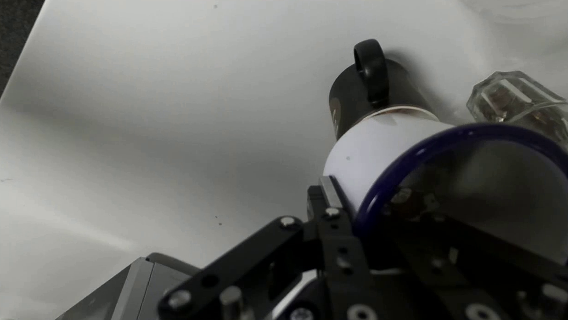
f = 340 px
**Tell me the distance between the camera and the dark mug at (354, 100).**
28.7 centimetres.

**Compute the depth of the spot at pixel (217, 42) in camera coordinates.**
31.1 centimetres.

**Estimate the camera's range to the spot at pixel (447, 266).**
9.2 centimetres.

